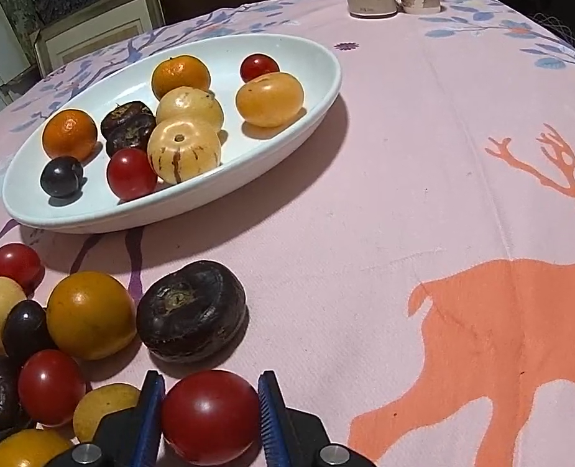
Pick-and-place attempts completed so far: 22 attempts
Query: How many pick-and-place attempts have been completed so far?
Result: 22 attempts
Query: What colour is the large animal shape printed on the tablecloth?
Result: The printed animal shape is orange.
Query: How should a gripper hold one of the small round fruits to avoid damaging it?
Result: Gently, with a light grip
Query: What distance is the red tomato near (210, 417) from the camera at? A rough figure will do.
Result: It's roughly 97mm from the lens.
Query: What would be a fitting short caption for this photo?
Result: Gripper sorting colourful small produce
